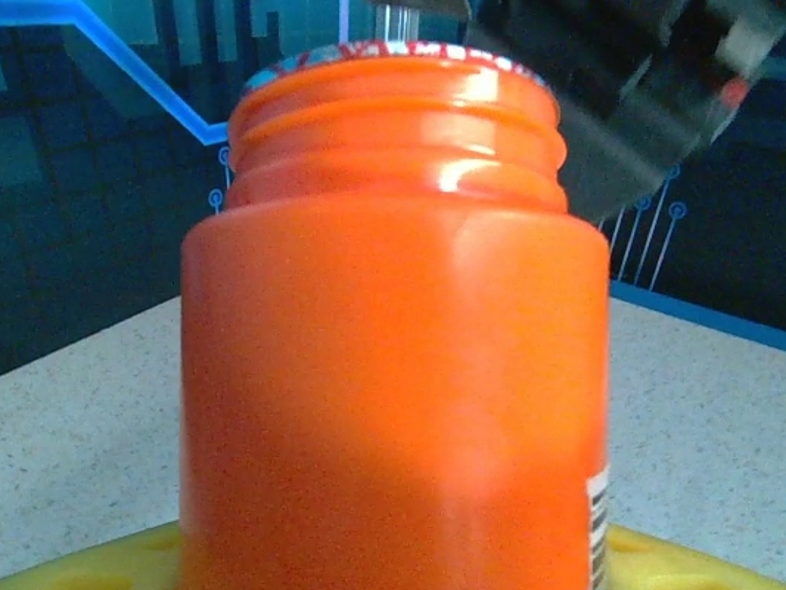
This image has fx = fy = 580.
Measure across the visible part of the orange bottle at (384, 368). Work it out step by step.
True span ≈ 4.4 cm
Edges: (183, 366), (604, 372)
Span in pixels = sqrt((604 - 183)^2 + (372 - 366)^2) = 421 px
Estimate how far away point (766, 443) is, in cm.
43.1
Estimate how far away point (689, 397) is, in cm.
47.8
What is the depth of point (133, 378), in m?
0.462
